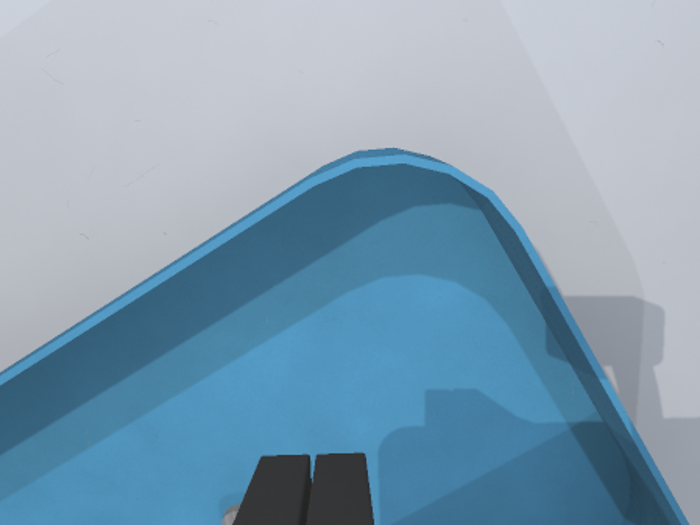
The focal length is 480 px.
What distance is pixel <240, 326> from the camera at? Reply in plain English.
Pixel <240, 326> sits about 193 mm away.
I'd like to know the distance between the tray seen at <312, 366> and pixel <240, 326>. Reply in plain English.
About 33 mm.
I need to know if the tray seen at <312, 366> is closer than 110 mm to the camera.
No
